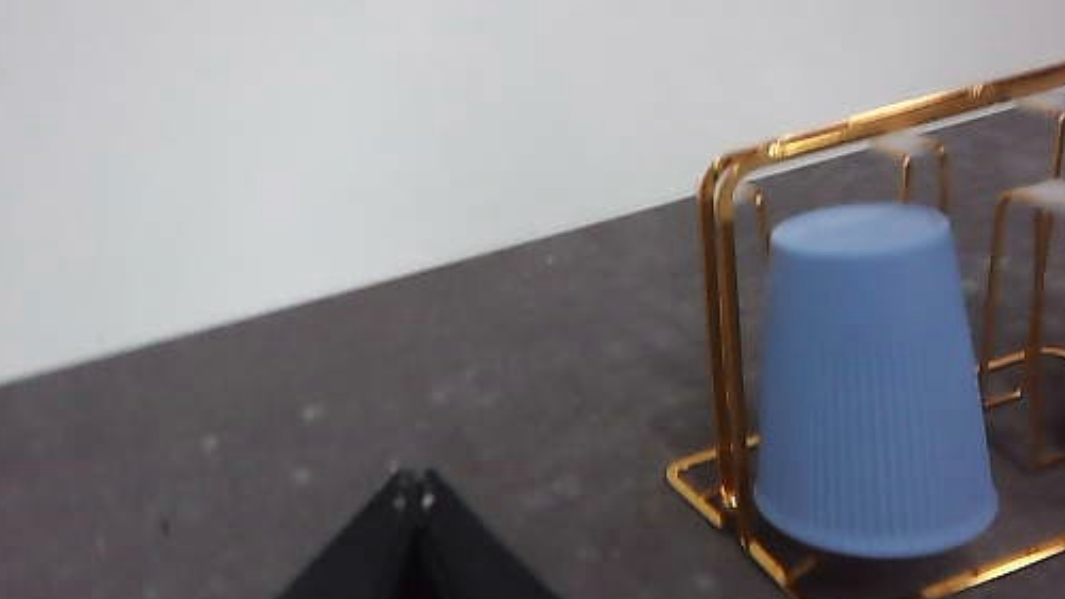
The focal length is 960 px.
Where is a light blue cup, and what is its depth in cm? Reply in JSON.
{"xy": [874, 457], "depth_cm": 33.0}
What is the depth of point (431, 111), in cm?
76.2
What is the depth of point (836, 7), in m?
0.814
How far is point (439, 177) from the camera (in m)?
0.783
